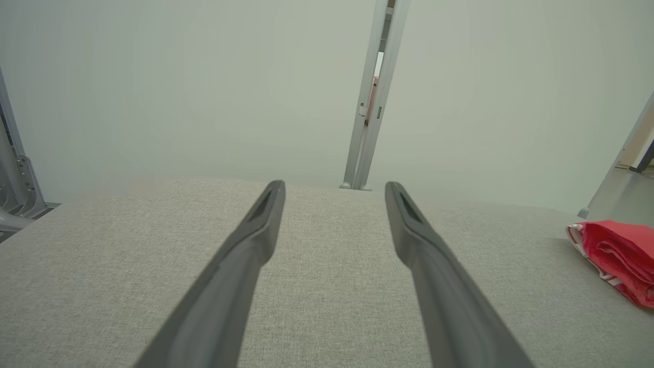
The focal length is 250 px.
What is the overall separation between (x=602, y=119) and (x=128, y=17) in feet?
4.84

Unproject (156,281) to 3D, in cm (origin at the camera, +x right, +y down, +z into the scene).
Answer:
(-17.5, 10.9, 25.2)

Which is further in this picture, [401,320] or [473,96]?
[473,96]

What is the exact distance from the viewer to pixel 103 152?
2.424 ft

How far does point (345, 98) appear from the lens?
735 millimetres

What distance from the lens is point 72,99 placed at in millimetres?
670

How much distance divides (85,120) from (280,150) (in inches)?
22.30

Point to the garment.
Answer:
(621, 260)

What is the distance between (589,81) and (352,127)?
2.538ft

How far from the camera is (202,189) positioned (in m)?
0.43

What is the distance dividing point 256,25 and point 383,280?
668mm

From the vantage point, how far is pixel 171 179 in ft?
1.50

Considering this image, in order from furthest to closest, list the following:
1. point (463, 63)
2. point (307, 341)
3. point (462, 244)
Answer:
1. point (463, 63)
2. point (462, 244)
3. point (307, 341)

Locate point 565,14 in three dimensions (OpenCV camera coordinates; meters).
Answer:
(0.686, -0.464, 0.673)

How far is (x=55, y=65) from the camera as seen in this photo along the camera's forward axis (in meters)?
0.63

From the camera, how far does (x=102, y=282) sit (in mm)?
242

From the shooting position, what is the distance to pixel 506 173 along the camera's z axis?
868 millimetres

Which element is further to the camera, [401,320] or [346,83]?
[346,83]
